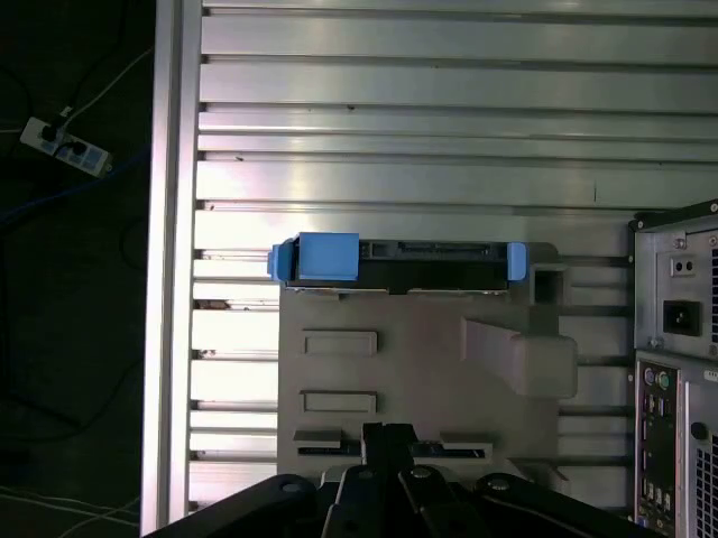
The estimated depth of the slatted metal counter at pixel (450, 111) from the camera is 359 mm.
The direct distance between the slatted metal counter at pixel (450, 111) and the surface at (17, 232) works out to 1269 mm.
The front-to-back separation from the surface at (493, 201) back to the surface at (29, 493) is 807 mm.
